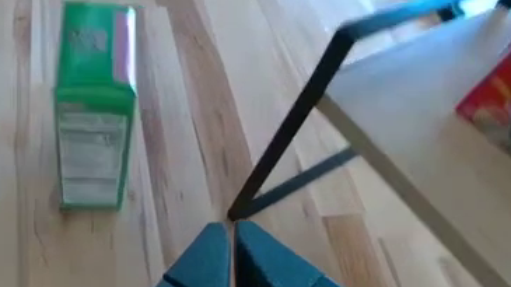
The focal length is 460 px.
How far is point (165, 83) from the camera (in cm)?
41.1
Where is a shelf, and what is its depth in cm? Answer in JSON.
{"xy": [437, 147], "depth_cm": 22.1}
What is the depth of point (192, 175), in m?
0.360
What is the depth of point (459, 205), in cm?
20.3
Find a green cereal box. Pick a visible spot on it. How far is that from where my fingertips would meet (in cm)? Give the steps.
Where the fingertips would meet: at (234, 237), depth ~ 10.9 cm
Green cereal box: at (97, 104), depth ~ 22.9 cm
Ahead = object depth - fingertip depth = 22.9 - 10.9 = 12.0 cm
Right of the fingertips ~ -5.7 cm
Down from the fingertips ~ -4.6 cm
Total distance = sqrt(ahead**2 + right**2 + down**2) = sqrt(12.0**2 + (-5.7)**2 + (-4.6)**2) = 14.1 cm
